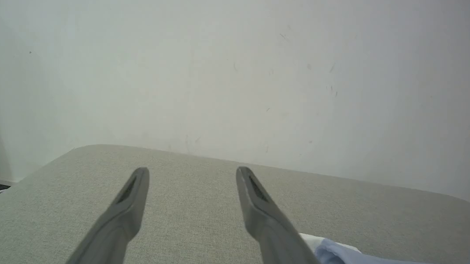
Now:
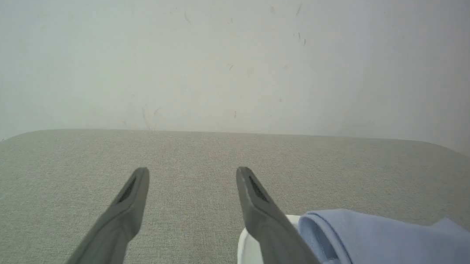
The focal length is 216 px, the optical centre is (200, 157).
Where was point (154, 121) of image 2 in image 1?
[194, 148]
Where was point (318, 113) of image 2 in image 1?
[345, 157]
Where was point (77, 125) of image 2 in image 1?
[129, 144]
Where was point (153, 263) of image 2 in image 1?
[202, 256]
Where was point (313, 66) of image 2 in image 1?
[342, 115]
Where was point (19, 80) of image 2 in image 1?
[91, 102]
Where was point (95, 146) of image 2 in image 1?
[151, 163]
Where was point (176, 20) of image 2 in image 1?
[226, 68]
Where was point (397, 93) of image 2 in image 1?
[425, 146]
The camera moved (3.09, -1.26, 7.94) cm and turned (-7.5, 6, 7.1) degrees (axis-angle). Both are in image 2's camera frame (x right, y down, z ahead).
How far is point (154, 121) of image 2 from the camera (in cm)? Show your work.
In image 1: (194, 148)
Lens distortion: small
Corrected for the turn = (194, 148) rotated by (7.5, -6, -7.1) degrees = (168, 121)
Shift in x = 168 - 154 = 14 px
Pixels from centre = 168 - 200 = -32 px
Depth = (focal length · move right - pixels from centre · move ahead) / shift = (216 · 3.09 - (-32) · 7.94) / 14 = (667.44 - (-254.08)) / 14 = 921.52 / 14 = 65.8 cm
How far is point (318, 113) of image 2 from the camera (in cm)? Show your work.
In image 1: (345, 157)
Lens distortion: small
Corrected for the turn = (345, 157) rotated by (7.5, -6, -7.1) degrees = (313, 114)
Shift in x = 313 - 318 = -5 px, too small to triangulate
Depth ≈ 65.1 cm
